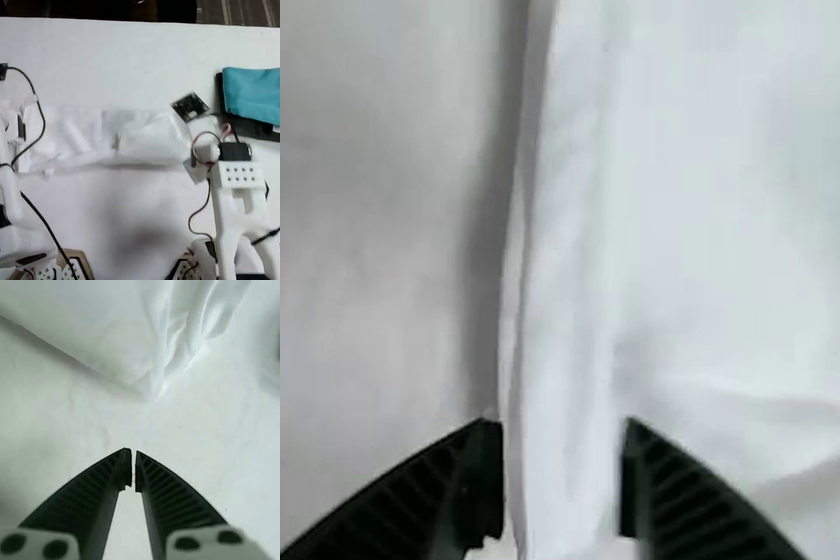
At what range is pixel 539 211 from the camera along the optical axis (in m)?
0.175

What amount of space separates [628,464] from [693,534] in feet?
0.076

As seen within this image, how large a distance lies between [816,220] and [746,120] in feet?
0.088

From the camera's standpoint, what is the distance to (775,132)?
0.569ft

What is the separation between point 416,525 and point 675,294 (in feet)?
0.302

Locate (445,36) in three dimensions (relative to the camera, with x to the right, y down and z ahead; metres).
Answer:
(-0.024, -0.051, 0.170)

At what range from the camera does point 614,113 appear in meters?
0.173

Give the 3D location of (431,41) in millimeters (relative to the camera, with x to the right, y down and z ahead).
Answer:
(-27, -50, 170)

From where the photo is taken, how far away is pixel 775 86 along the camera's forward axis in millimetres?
172

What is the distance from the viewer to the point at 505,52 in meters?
0.171

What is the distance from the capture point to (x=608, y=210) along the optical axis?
17.6cm

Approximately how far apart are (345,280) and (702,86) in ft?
0.290

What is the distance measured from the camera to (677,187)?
175 mm

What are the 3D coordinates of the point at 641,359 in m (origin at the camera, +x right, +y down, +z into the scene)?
(0.018, 0.018, 0.181)

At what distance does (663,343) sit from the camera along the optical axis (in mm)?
180

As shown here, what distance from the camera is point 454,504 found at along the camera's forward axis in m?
0.112

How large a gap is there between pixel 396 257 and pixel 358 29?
1.90 inches

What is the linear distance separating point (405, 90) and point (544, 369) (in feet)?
0.224
